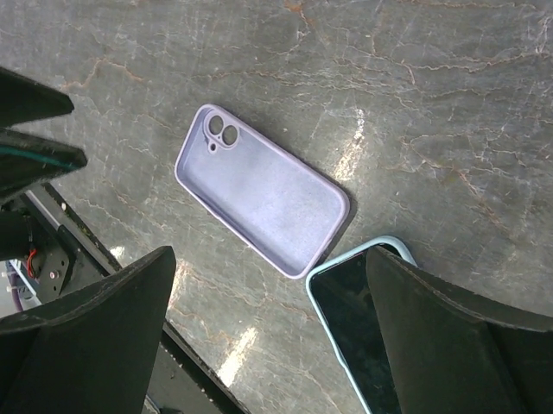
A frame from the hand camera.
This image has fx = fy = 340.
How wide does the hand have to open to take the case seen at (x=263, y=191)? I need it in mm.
About 78 millimetres
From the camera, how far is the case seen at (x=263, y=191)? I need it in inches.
About 10.5 inches
